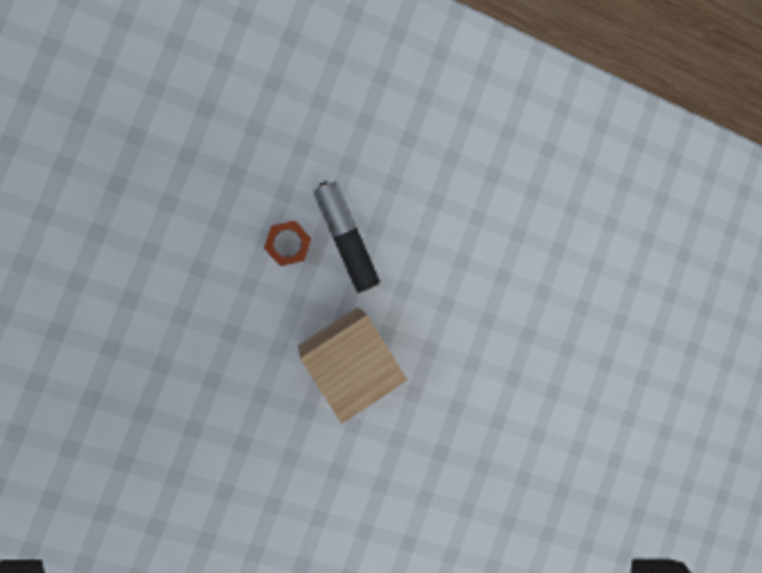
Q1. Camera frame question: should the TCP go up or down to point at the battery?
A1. Up from the camera's view.

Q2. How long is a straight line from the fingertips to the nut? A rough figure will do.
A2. 6in from the fingertips.

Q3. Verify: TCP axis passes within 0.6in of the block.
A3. no

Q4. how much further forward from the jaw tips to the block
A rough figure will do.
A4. The block is 4in ahead.

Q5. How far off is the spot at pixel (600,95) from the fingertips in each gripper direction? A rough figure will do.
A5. Travel 4in right, 2in up and 8in forward.

